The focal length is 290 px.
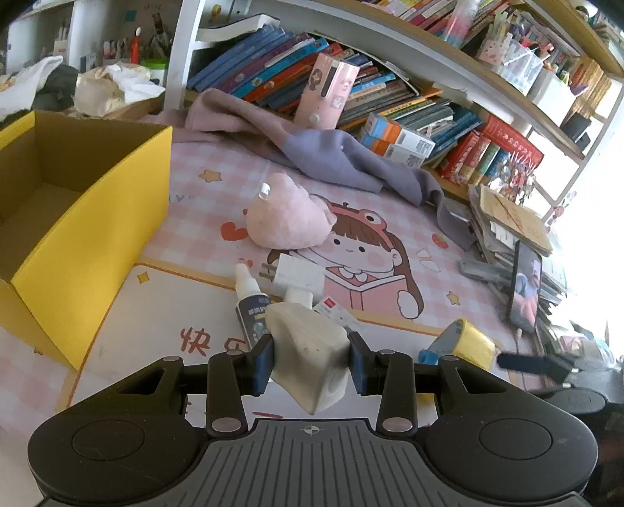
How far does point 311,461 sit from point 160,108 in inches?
27.07

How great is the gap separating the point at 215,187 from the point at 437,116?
499 mm

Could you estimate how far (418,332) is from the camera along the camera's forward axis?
32.9 cm

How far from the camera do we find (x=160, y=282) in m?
0.260

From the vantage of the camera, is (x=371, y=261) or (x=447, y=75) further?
(x=447, y=75)

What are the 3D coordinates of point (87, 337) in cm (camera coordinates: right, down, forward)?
(-18.9, 5.7, 18.6)

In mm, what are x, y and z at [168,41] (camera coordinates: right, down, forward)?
(-378, -596, 512)

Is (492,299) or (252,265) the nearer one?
(252,265)

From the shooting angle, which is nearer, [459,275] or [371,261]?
[371,261]

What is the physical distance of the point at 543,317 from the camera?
0.404 metres

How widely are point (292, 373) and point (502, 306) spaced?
45.8cm

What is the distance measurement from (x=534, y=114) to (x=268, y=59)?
58.0 cm

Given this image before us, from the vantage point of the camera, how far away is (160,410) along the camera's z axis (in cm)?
6.0

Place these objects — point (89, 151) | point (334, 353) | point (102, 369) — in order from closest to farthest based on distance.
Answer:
point (334, 353) < point (102, 369) < point (89, 151)

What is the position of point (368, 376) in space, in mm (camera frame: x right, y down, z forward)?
(19, 37, 94)

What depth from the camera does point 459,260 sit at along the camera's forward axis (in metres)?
0.477

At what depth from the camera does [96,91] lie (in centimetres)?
30.2

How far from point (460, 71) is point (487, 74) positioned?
0.381 ft

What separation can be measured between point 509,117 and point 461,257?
0.578m

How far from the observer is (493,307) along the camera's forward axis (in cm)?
42.1

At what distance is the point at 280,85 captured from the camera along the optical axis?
0.526 m

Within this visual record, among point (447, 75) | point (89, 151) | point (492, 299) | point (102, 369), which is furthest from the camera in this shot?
point (447, 75)

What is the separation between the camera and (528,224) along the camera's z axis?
478mm
